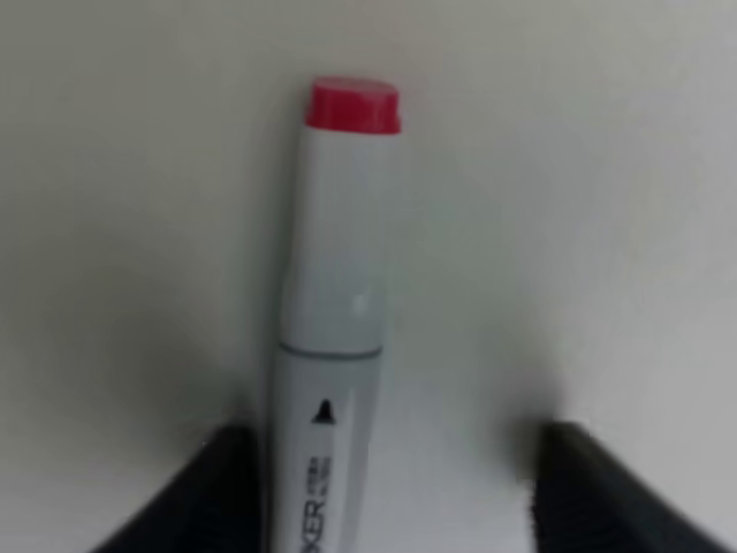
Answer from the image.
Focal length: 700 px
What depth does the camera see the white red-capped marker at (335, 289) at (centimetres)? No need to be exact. 9 centimetres
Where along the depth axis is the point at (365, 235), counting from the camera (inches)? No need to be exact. 4 inches
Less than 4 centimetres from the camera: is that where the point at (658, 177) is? nope
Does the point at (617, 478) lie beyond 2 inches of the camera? yep
